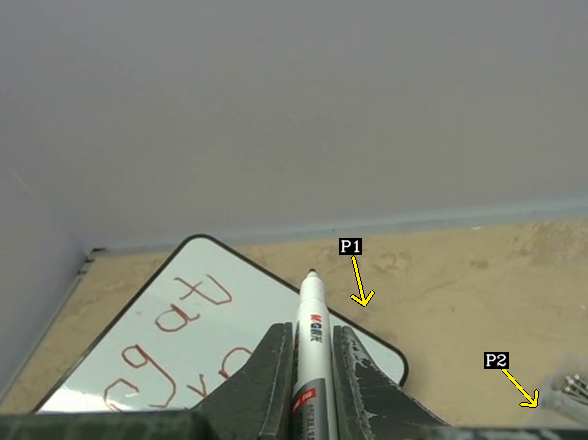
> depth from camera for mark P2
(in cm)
~49.5 cm.
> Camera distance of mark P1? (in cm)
~70.1 cm.
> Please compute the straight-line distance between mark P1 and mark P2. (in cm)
~25.9 cm.
